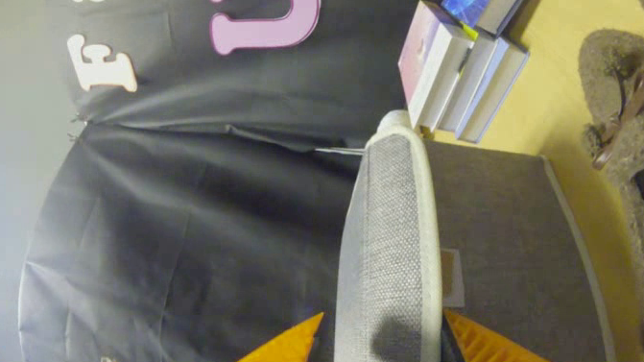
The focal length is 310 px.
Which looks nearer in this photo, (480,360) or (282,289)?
(480,360)

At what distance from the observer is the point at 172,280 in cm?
73.3

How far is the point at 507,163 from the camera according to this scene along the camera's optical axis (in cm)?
23.2

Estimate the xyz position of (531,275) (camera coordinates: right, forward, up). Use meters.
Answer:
(0.130, 0.158, -0.068)

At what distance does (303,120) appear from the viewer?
1.00 metres

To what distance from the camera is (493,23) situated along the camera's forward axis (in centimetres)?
28.7

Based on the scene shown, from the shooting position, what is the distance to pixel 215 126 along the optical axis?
106.0cm

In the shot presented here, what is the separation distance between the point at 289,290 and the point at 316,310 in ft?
0.29

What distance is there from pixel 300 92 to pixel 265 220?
1.442 ft

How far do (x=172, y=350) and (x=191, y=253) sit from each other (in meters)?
0.31

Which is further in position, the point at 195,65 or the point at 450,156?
the point at 195,65

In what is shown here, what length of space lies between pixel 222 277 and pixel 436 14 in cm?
79.2

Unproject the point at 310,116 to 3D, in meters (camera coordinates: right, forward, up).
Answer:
(-0.041, 0.983, 0.233)

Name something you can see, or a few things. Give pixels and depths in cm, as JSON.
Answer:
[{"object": "grey fabric storage box", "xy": [518, 252], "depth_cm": 17.1}]

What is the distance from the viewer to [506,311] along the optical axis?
0.463 ft

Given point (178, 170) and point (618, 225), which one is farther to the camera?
point (178, 170)

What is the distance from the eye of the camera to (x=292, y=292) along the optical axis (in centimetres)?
73.7

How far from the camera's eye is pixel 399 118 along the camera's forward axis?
2.087ft
